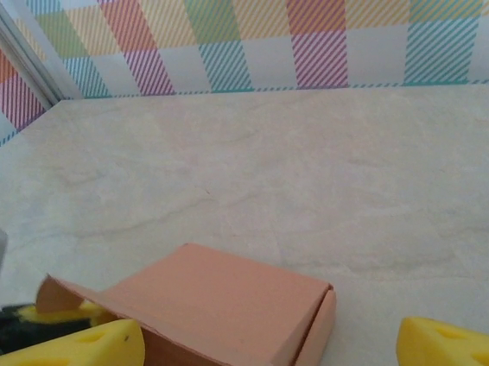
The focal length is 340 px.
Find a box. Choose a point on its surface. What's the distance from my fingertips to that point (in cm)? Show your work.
Where the fingertips would meet: at (269, 336), depth ≈ 9.3 cm
Box: at (225, 315), depth ≈ 22.6 cm
Forward = object depth - fingertip depth = 22.6 - 9.3 = 13.3 cm
Right of the fingertips ≈ -2.7 cm
Down from the fingertips ≈ 3.7 cm
Straight-line distance = √(forward² + right² + down²) = √(13.3² + (-2.7)² + 3.7²) = 14.1 cm
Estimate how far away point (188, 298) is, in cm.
24.5
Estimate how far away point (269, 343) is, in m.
0.205
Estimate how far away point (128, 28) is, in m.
0.624
